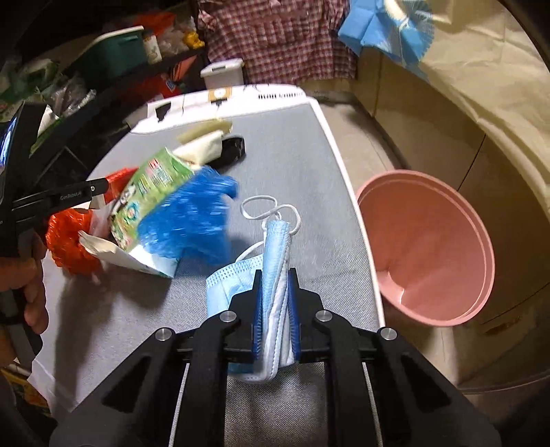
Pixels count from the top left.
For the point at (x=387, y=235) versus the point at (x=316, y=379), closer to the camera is the point at (x=316, y=379).
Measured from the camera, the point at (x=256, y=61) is 87.4 cm away.
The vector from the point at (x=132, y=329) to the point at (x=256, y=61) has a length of 121.4 cm.
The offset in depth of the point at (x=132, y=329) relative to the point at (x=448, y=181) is -23.9 cm.
